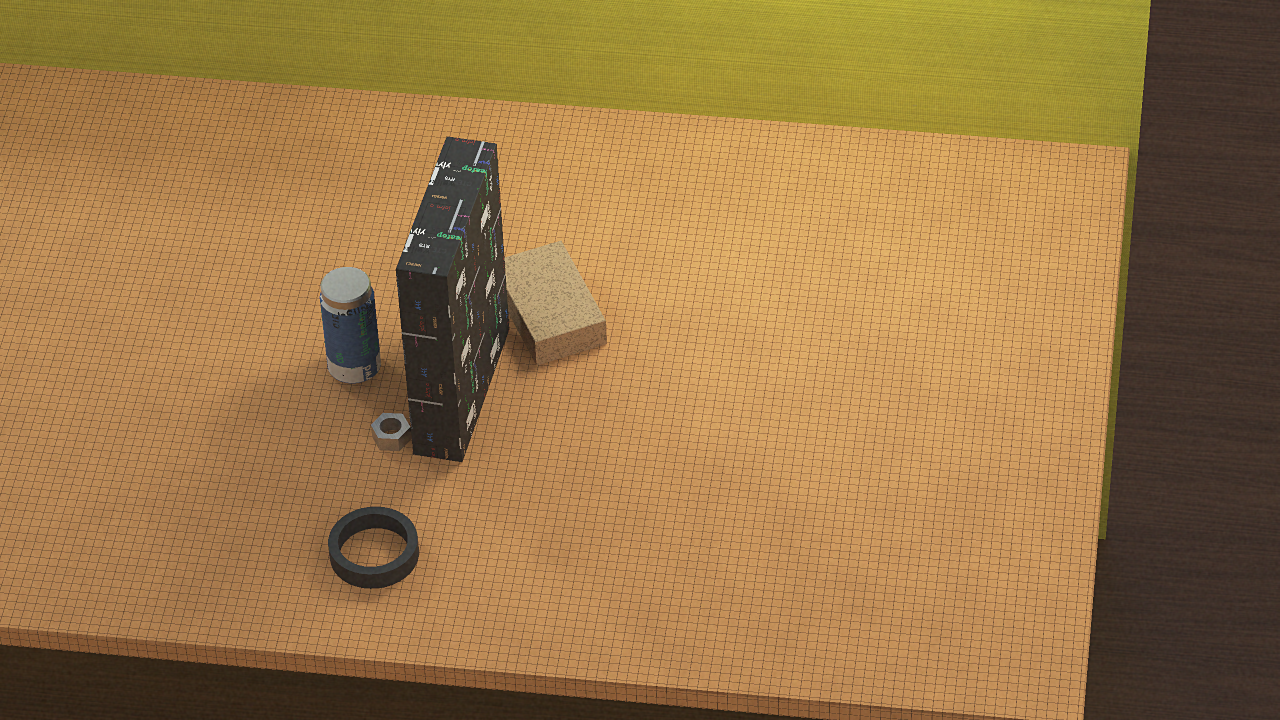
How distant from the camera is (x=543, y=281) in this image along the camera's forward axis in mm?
4841

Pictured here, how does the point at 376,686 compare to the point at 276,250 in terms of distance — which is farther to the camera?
the point at 376,686

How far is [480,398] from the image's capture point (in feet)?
15.573

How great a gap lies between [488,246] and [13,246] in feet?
2.090

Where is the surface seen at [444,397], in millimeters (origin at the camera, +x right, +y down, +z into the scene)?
(-214, 41, 4632)

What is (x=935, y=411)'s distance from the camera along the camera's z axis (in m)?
4.741

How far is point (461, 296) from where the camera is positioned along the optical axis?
15.004 ft

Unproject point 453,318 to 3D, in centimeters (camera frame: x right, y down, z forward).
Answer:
(-20.1, -4.5, 455.1)

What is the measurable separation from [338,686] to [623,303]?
806 mm

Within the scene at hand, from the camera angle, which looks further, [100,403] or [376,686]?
[376,686]

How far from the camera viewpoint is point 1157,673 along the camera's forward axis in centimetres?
538.2

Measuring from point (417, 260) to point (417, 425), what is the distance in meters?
0.246

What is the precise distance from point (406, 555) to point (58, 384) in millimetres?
499

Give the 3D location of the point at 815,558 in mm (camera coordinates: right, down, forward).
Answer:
(191, 216, 4596)

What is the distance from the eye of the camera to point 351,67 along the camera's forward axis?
5103 mm

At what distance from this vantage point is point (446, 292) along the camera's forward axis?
4.509 meters

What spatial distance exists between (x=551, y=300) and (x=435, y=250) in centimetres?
32.8

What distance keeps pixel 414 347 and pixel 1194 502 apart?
1408 millimetres

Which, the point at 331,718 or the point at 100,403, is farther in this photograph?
the point at 331,718

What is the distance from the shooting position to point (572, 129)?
507.1 centimetres

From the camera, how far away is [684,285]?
4.886 metres
